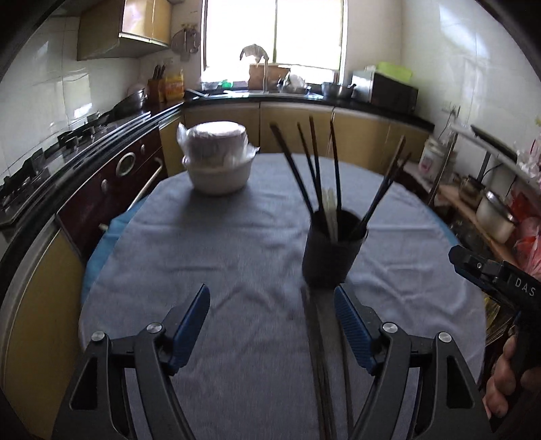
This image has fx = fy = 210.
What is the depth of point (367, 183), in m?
0.576
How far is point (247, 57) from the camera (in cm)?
101.7
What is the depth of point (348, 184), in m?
0.559
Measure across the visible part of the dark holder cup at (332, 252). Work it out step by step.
True span ≈ 12.0 cm
Opposite edges: (323, 288), (344, 210)
Apparent span = √((344 − 323)² + (288 − 210)²) = 81 px
